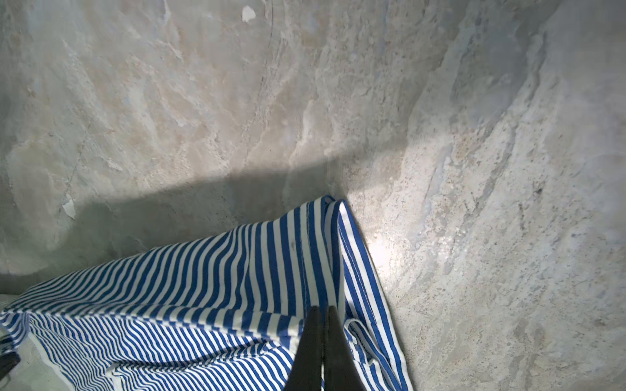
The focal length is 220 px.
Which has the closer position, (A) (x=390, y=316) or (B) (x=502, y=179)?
(B) (x=502, y=179)

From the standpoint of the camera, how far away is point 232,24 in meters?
0.13

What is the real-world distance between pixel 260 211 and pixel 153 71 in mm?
116

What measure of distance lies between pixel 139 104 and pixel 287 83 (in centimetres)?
11.5

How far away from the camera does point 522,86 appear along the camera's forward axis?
0.11 meters

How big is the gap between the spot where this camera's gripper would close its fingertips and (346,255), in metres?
0.07

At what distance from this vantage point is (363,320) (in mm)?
172

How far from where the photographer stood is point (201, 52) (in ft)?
0.46

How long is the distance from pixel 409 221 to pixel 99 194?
0.26m

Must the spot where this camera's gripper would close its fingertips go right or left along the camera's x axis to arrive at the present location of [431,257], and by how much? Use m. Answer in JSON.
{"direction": "right", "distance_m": 0.076}

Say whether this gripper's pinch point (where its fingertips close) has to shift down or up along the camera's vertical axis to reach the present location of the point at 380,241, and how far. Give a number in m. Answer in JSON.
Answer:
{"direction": "up", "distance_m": 0.018}

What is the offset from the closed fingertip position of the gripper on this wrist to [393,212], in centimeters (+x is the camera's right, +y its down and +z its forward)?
(4.9, -3.8, 5.0)

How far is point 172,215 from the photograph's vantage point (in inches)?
7.36

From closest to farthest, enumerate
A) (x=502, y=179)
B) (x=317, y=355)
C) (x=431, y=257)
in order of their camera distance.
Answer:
(x=317, y=355) → (x=502, y=179) → (x=431, y=257)

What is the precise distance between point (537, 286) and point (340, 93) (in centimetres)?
16.8

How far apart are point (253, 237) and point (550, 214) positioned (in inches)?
7.34

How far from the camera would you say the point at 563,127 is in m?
0.11

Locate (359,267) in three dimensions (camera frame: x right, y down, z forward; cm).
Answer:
(2.8, 5.1, 15.9)

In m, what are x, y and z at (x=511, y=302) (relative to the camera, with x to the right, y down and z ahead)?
(0.127, 0.069, 0.147)

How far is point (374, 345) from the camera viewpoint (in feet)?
0.57

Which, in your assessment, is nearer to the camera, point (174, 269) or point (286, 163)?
point (286, 163)

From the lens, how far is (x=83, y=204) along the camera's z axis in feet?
0.68

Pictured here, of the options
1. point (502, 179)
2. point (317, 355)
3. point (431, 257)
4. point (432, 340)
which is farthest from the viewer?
point (432, 340)

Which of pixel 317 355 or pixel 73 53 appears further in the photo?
pixel 73 53

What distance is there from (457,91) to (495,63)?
19mm

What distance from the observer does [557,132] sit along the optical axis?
0.11m

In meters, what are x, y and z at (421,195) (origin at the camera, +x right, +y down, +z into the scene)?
(0.063, 0.002, 0.138)
